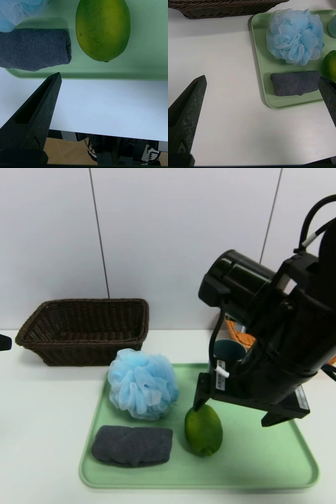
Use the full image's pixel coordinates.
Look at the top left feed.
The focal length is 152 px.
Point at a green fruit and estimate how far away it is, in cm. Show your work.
Position in the image: (103, 29)
Opposite edges: (75, 31), (130, 31)
Size in the image = 130 - 75 = 55 px
True size ≈ 6.2 cm
Depth = focal length * true size / size in the image = 152 * 6.2 / 55 = 17.1 cm
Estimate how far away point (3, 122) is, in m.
0.394
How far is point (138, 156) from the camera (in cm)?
48.2
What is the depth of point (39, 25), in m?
0.235
